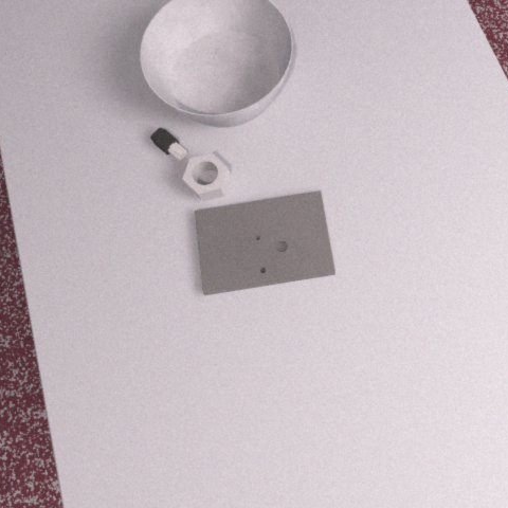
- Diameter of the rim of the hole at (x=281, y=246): 0.4 inches
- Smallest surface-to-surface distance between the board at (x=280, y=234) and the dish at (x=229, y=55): 3.2 inches
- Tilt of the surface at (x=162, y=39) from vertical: 18 degrees
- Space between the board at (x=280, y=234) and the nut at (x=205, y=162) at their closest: 0.4 inches
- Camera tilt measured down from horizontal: 73 degrees
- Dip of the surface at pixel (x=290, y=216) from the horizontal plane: 0 degrees
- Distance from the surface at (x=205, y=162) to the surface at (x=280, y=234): 4.0 inches
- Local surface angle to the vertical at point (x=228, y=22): 21 degrees
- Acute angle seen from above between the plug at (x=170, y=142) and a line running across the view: 43 degrees
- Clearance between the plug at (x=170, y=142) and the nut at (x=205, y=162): 0.6 inches
